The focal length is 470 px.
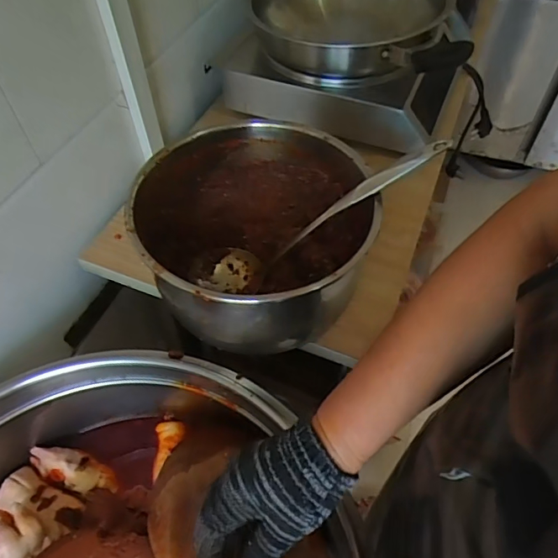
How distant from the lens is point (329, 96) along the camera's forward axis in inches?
30.28

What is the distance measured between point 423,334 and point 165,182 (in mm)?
393

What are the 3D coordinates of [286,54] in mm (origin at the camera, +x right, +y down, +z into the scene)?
(13, -368, 769)

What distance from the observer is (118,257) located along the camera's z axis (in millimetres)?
672

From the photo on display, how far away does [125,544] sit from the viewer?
19.66 inches

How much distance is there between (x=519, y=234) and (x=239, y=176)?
1.428 feet

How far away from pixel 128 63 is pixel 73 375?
1.442ft

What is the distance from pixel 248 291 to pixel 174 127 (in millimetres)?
541

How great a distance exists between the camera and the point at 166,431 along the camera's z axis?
25.63 inches

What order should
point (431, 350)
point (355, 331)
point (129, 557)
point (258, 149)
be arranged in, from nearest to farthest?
1. point (431, 350)
2. point (129, 557)
3. point (355, 331)
4. point (258, 149)

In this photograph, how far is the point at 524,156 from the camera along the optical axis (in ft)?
6.26

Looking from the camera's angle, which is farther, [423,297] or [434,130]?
[434,130]

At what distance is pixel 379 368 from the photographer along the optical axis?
1.107 ft

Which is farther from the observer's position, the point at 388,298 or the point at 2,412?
the point at 388,298

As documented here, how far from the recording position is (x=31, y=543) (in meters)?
0.53

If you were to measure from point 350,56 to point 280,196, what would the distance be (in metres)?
0.27

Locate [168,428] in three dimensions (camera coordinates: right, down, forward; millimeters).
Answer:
(-154, 208, 654)

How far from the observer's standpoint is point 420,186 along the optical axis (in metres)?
0.78

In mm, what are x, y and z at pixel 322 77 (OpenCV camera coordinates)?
(73, -339, 791)

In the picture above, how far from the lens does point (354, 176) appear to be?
1.892 feet

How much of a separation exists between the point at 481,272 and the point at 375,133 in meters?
0.55

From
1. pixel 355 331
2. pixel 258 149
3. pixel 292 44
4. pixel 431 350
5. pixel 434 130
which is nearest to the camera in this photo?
pixel 431 350

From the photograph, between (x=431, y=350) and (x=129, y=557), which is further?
(x=129, y=557)
